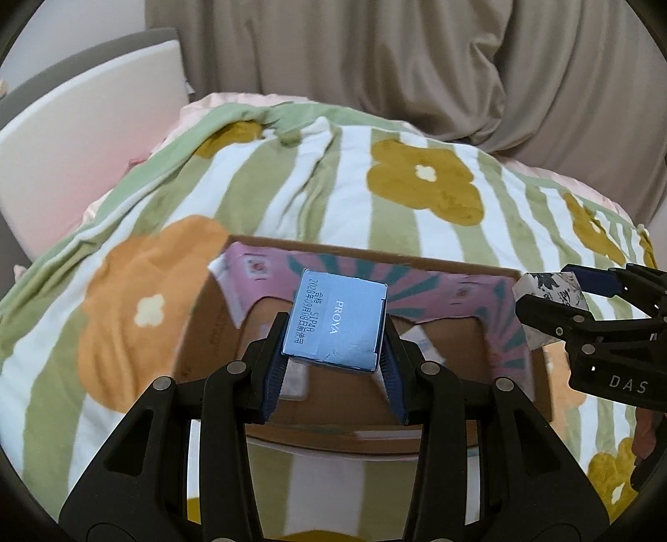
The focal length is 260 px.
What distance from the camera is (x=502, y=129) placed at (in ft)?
1.882

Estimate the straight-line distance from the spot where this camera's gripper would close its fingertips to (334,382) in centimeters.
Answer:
15.5

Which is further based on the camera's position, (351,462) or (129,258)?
(129,258)

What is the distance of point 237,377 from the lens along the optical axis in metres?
0.071

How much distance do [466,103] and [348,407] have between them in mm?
727

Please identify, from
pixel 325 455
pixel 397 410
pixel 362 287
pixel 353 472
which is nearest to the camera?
pixel 397 410

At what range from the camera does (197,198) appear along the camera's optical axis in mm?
324

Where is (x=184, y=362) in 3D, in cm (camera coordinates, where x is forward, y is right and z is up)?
(16.9, -12.1, -8.6)

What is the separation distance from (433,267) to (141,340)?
0.331 meters

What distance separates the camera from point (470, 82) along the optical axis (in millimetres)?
498

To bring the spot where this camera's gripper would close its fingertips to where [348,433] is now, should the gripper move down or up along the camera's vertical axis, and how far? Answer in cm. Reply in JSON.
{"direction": "down", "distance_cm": 10.6}

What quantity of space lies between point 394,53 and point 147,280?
0.731 m

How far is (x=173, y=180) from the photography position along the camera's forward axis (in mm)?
341

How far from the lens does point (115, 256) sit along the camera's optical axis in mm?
272

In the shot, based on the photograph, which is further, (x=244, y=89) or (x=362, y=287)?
(x=244, y=89)

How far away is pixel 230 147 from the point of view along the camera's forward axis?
0.371m

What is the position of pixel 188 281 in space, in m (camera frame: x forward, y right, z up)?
(0.281, -0.181, -0.032)

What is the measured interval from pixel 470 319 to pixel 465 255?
0.325 feet

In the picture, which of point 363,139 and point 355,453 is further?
point 363,139

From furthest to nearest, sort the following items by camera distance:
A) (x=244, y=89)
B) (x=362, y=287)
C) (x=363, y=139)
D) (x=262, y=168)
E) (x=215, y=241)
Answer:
(x=244, y=89), (x=363, y=139), (x=262, y=168), (x=215, y=241), (x=362, y=287)

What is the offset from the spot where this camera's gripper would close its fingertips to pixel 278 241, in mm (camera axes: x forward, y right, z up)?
(114, -54, 49)

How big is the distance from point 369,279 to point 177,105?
76.0 centimetres

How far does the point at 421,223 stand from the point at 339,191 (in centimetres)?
14.4

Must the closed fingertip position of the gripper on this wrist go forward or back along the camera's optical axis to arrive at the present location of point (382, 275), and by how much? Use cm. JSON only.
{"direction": "forward", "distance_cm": 12.2}

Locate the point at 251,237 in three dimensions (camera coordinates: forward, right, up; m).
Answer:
(0.246, -0.082, 0.018)

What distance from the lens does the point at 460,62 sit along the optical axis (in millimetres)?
471

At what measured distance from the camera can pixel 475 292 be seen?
253mm
